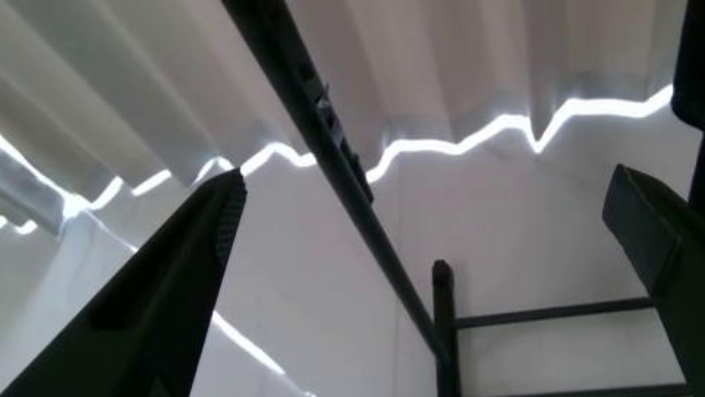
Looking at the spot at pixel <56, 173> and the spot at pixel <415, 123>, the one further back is the spot at pixel <56, 173>.
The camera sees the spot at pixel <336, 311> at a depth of 0.914 m.
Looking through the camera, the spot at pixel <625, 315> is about 0.750 m away.
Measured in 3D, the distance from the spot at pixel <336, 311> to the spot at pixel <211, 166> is 0.511 m.
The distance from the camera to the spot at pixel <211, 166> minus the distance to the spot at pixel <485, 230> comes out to 0.268 m.
